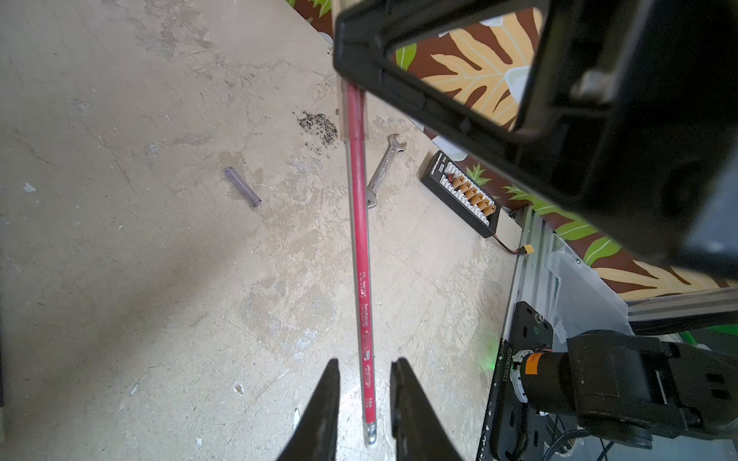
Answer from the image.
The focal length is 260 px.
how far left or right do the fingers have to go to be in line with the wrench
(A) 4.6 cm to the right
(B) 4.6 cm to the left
(A)

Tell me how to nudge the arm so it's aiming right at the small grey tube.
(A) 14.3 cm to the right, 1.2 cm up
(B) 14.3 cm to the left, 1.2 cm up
(B)

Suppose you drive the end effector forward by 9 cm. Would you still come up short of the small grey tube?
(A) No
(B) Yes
(B)

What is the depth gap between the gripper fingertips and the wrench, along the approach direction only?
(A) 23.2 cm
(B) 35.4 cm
(B)

